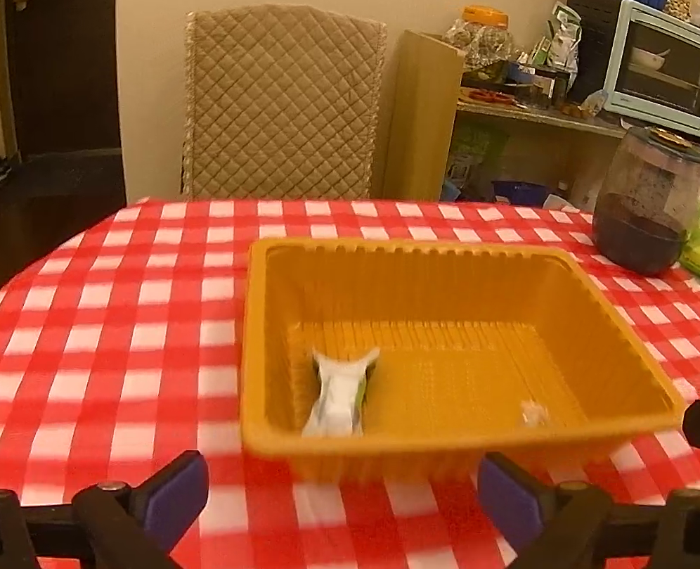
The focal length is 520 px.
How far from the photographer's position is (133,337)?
1.256 feet

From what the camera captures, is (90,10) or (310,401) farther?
(90,10)

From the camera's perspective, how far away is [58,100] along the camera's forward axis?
257.9 cm

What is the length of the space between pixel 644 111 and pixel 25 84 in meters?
3.052

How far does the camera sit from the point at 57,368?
34.4cm

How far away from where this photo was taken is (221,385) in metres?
0.351

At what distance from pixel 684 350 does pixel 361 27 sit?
0.926 m

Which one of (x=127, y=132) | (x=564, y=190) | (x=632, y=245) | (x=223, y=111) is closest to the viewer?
(x=632, y=245)

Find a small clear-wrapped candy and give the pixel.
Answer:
(532, 411)

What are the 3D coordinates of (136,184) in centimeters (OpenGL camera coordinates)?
(-59.2, 28.8, -136.5)

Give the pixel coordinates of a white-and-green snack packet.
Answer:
(339, 395)

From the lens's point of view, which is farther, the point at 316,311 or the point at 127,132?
the point at 127,132

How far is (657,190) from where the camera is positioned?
51.3 cm

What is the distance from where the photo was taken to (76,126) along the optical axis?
8.777 feet

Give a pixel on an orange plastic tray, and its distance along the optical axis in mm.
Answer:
(625,337), 341 mm

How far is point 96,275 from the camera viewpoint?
0.447m

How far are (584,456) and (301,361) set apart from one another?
8.35 inches

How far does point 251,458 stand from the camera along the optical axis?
0.300m

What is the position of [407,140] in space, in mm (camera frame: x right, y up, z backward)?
(141, 355, -1250)

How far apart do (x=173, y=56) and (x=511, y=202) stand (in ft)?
3.116
